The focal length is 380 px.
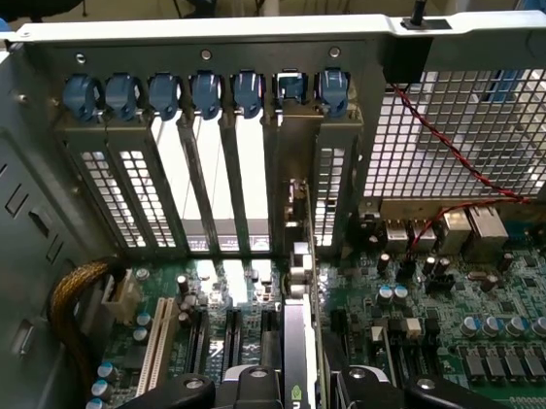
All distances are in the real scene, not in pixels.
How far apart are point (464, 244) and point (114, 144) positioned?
22.0 cm

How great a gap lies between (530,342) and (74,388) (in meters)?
0.254

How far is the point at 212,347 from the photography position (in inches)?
8.65

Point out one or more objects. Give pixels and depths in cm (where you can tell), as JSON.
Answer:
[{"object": "GPU", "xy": [298, 391]}, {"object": "perforated panel", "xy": [476, 129], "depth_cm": 20.5}]

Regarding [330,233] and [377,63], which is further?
[330,233]

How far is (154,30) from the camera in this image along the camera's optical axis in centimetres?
15.7

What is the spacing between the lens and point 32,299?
172 millimetres

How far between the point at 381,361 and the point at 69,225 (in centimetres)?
18.2

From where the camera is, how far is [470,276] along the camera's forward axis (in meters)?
0.244

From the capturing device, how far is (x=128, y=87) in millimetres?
177

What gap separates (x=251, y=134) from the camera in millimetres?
346

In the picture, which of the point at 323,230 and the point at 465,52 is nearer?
the point at 465,52

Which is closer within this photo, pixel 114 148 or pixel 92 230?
pixel 114 148

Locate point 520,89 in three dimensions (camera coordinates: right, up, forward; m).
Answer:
(0.120, 0.056, 0.184)

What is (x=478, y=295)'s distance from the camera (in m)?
0.237

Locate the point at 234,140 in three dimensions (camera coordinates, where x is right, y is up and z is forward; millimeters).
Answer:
(-19, 32, 189)

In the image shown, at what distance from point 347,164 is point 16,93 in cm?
15.5

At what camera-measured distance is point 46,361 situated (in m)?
0.180
